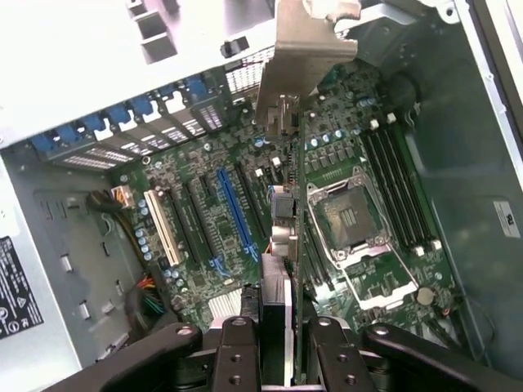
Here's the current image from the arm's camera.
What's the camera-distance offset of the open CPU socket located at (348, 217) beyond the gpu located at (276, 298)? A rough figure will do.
0.24 meters
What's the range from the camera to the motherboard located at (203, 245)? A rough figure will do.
0.36 meters
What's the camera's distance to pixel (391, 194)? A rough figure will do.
0.36 meters
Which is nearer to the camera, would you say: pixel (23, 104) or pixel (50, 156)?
pixel (23, 104)
